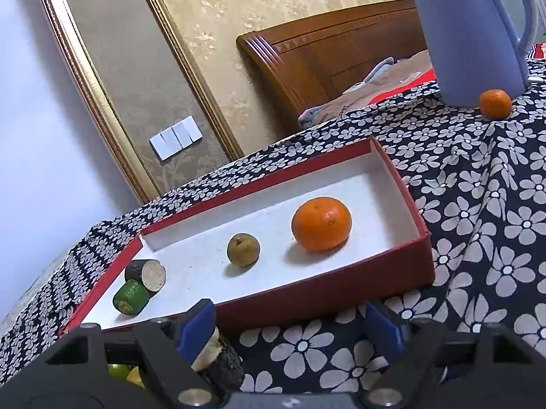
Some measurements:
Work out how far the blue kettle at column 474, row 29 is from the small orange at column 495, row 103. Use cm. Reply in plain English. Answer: About 12.7 cm, straight-line.
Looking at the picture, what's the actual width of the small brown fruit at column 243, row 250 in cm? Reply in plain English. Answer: About 2.8 cm, judging by the image.
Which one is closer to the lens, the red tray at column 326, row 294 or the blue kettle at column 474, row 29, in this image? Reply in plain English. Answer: The red tray, it seems.
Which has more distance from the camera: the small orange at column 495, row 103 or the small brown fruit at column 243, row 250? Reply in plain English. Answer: The small orange, it's more distant.
